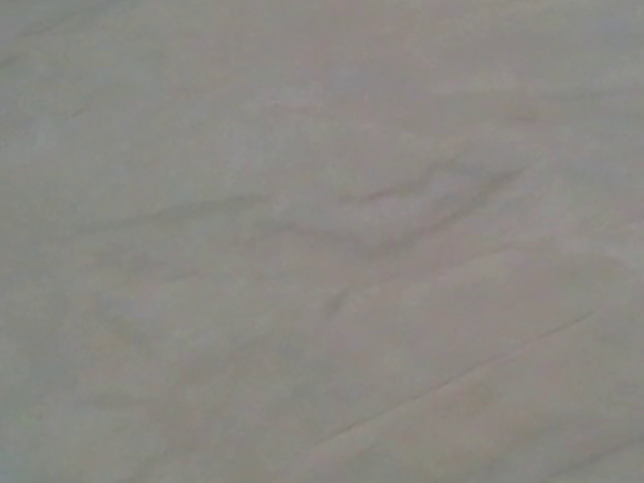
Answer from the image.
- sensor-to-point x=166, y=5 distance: 17 inches
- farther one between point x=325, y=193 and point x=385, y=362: Point x=325, y=193
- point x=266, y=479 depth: 10 inches
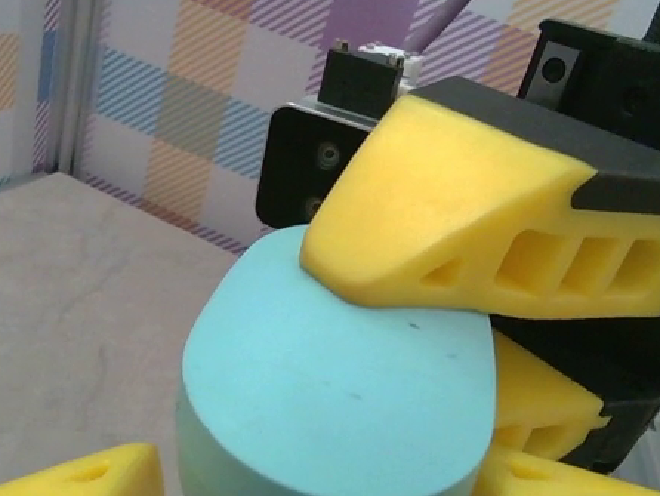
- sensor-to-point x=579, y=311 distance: 4 inches
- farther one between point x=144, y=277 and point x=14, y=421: Point x=144, y=277
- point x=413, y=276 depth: 3 inches
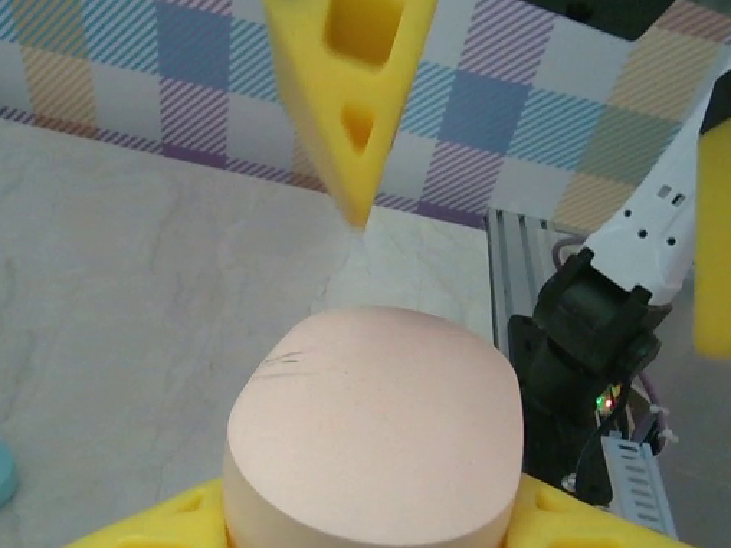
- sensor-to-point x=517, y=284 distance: 25 inches
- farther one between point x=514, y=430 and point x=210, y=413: Point x=210, y=413
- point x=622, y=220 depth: 15 inches
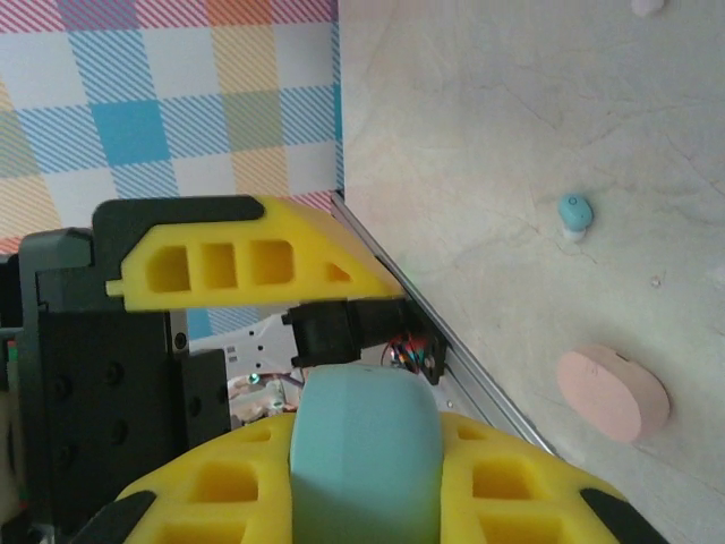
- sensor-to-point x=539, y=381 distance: 13 inches
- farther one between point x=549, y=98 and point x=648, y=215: Point x=549, y=98
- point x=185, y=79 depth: 25 inches
